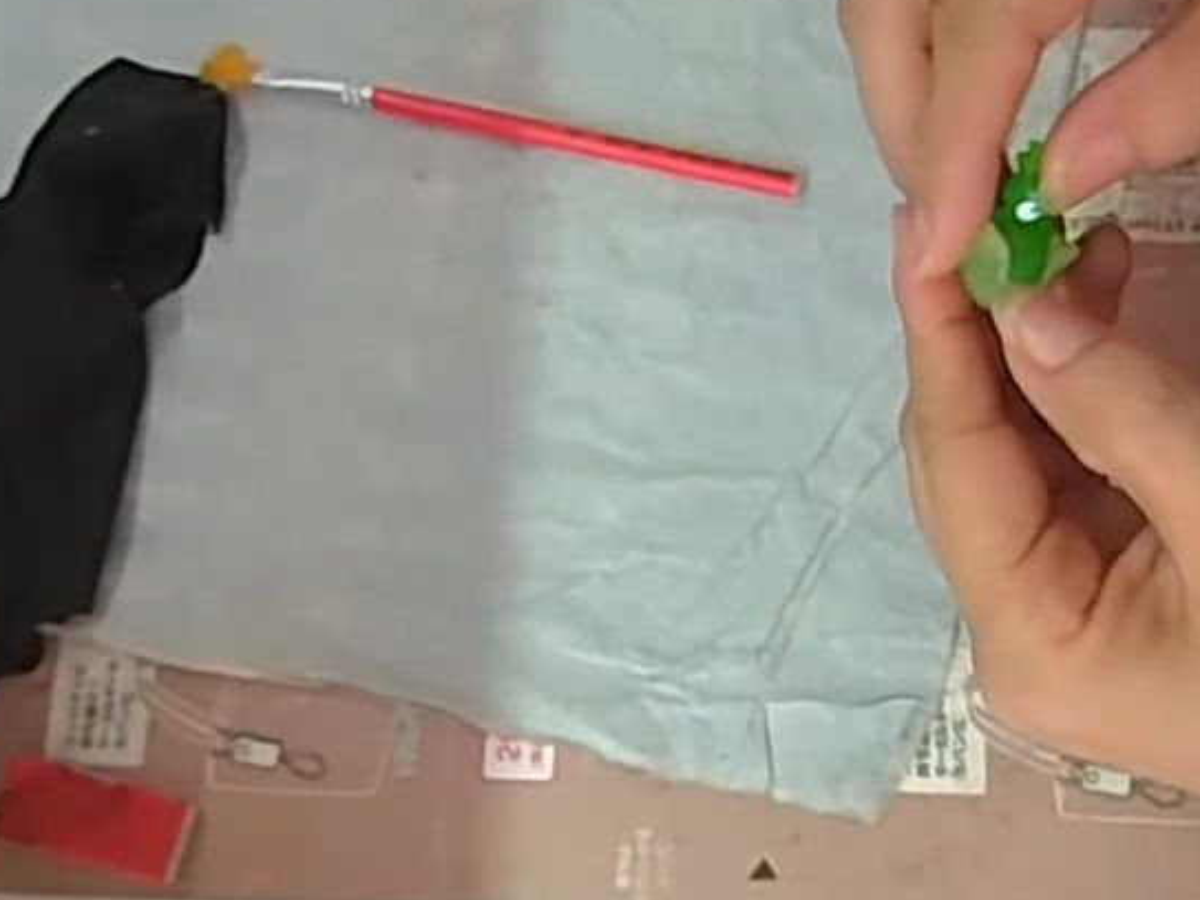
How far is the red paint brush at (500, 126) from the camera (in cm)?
34.5
